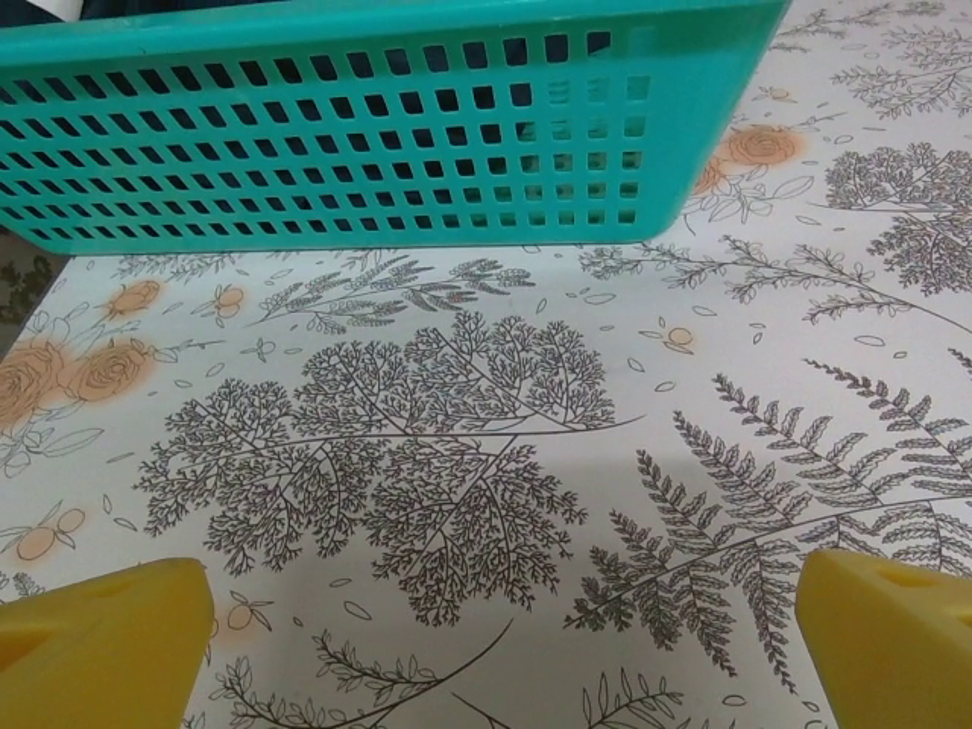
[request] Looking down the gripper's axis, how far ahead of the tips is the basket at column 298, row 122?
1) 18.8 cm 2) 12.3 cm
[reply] 2)
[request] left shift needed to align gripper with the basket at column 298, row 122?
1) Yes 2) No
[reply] 1)
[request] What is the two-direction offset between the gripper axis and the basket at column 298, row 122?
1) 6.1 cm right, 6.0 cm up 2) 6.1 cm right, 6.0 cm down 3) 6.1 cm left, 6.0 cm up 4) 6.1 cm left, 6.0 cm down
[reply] 3)
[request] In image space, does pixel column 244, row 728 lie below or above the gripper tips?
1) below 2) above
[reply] 1)
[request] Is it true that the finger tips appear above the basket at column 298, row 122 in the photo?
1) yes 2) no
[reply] 2)
